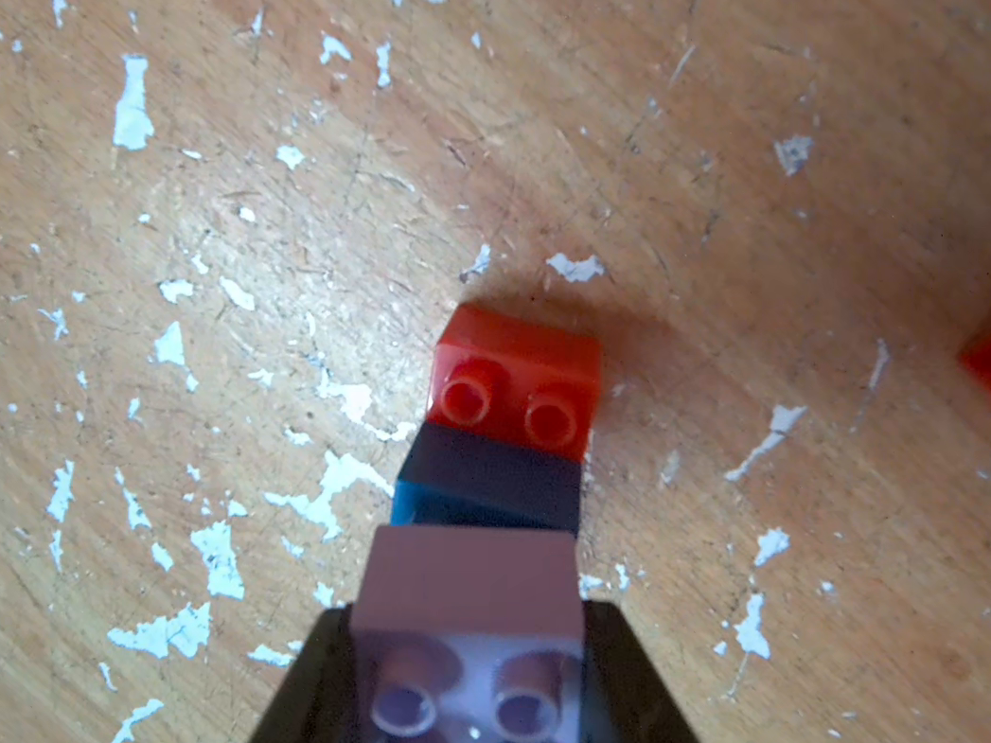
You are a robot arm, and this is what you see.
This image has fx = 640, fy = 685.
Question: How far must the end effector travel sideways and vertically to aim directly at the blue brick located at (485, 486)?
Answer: right: 0.002 metres, up: 0.007 metres

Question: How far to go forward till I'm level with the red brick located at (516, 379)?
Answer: 0.038 metres

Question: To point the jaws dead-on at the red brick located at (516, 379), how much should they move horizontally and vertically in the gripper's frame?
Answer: right: 0.008 metres, up: 0.018 metres

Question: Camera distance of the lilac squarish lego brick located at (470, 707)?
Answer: 0.089 metres

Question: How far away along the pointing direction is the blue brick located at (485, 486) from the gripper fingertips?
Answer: 0.022 metres

